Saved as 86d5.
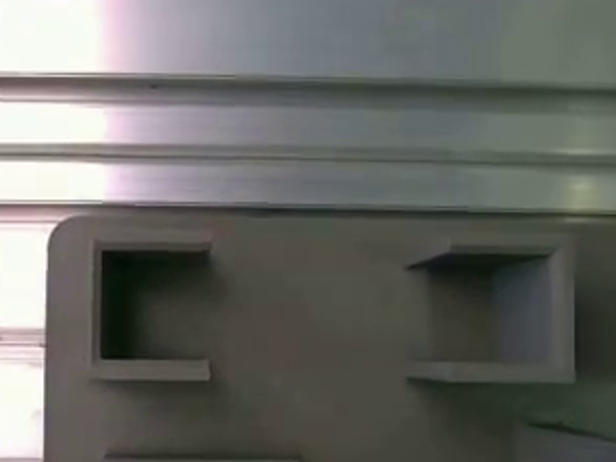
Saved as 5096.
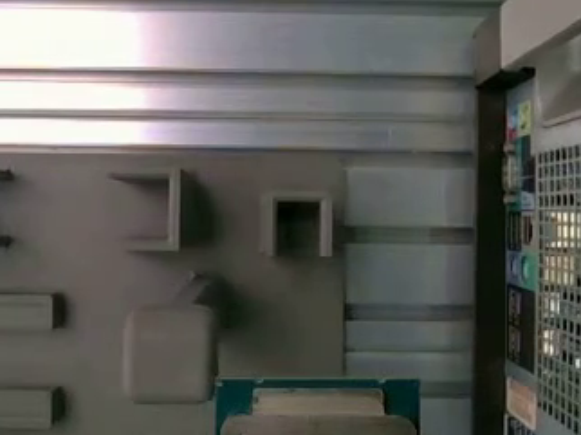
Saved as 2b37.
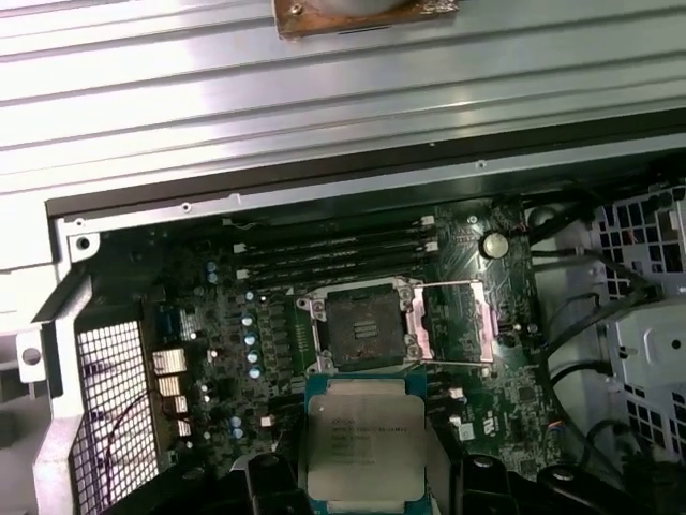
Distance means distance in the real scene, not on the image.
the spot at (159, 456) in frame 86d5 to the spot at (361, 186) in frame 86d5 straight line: 0.104 m.
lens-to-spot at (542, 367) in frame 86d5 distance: 0.221 m.
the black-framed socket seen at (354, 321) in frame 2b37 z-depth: 0.341 m.
